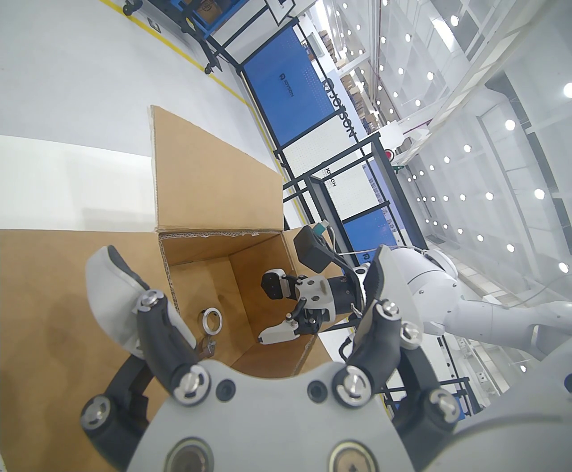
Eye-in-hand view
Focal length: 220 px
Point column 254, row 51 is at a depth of 3.25 m.
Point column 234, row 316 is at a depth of 0.47 m.
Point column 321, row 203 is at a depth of 1.12 m.
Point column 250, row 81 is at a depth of 3.38 m.
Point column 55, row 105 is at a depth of 0.85 m.
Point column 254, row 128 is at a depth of 2.98 m.
